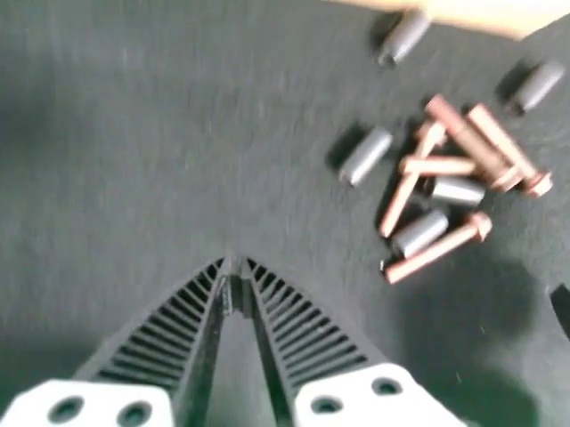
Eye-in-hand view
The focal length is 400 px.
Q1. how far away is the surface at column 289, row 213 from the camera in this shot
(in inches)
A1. 9.3

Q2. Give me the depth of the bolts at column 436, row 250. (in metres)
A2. 0.241

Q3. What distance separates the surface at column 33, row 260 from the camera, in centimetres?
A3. 22.0

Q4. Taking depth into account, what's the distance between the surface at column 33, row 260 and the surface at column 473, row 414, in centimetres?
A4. 27.8

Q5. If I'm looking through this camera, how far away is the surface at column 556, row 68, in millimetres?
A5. 254

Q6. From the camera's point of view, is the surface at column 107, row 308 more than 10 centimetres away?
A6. yes

